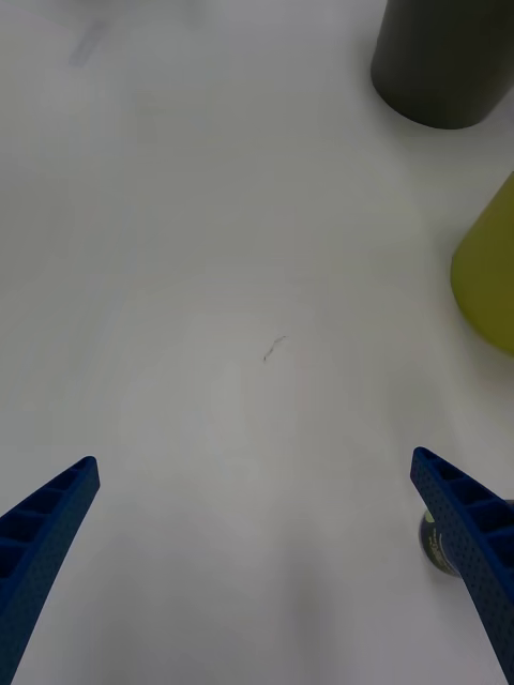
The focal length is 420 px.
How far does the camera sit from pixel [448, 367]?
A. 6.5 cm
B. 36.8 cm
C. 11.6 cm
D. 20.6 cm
B
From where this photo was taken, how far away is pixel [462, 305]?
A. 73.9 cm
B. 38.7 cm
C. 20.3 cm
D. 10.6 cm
B
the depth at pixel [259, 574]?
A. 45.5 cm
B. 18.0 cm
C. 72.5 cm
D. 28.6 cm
D
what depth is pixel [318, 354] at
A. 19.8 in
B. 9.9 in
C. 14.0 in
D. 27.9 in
C
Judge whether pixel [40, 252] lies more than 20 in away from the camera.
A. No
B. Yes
A
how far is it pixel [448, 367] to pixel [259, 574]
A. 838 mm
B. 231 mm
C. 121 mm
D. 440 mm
B
